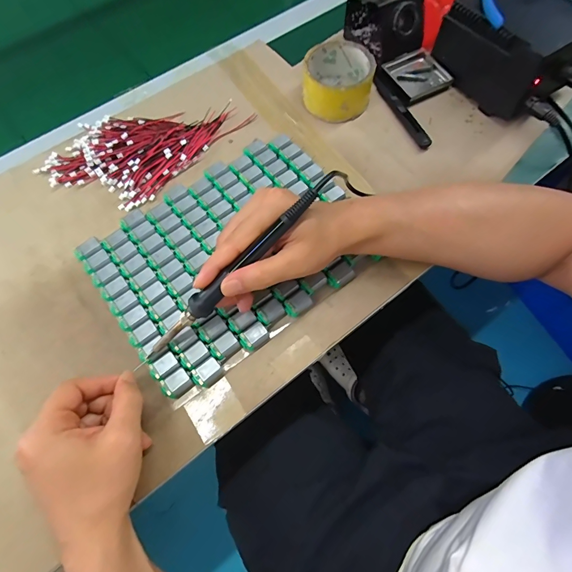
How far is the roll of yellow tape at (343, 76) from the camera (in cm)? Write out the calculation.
Edges: (339, 39), (339, 123)
Physical span ≈ 10.6 cm
Span in the image = 123 - 39 = 84 px
Focal length ≈ 350 px
Distance from the camera = focal length × physical span / span in the image = 350 × 10.6 / 84 = 44.2 cm
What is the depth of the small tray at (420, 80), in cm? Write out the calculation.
Edges: (379, 68), (452, 82)
Physical span ≈ 9.8 cm
Span in the image = √((452 - 379)² + (82 - 68)²) = 74 px
Distance from the camera = focal length × physical span / span in the image = 350 × 9.8 / 74 = 46.4 cm
